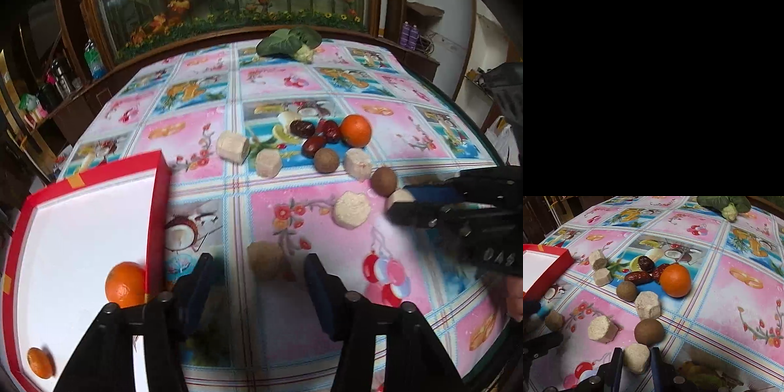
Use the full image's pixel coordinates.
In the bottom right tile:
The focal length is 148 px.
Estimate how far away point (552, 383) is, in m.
0.126
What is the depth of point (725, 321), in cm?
12.9
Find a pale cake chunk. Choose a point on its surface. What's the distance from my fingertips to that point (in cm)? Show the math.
Where the fingertips would meet: pixel (636, 356), depth ~ 12.9 cm
Pale cake chunk: pixel (637, 357), depth ~ 11.4 cm
Forward = object depth - fingertip depth = 11.4 - 12.9 = -1.5 cm
Right of the fingertips ~ 0.0 cm
Down from the fingertips ~ -0.3 cm
Distance = sqrt(forward**2 + right**2 + down**2) = sqrt((-1.5)**2 + 0.0**2 + (-0.3)**2) = 1.5 cm
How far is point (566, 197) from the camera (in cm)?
127.5
